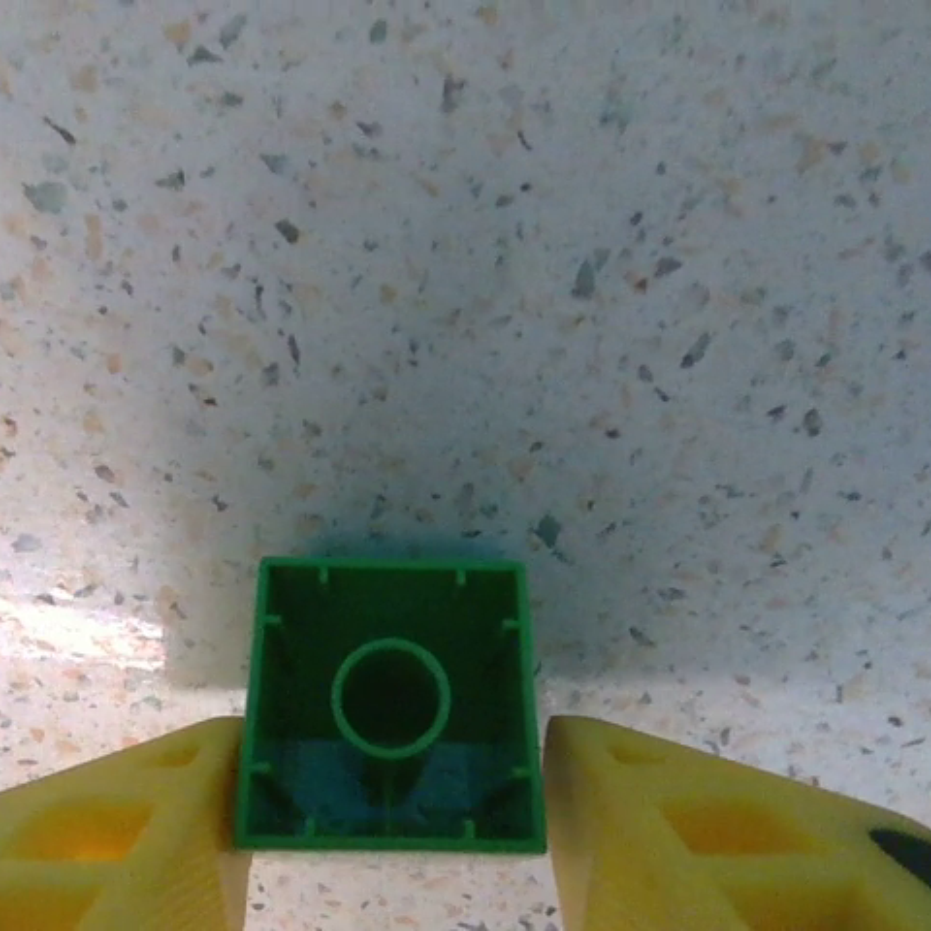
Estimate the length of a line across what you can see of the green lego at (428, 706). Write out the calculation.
Real span ≈ 3.1 cm
Edges: (249, 703), (534, 708)
Apparent span = sqrt((534 - 249)^2 + (708 - 703)^2) = 285 px
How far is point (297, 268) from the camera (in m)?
0.088
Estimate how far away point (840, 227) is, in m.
0.086
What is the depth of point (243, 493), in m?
0.096
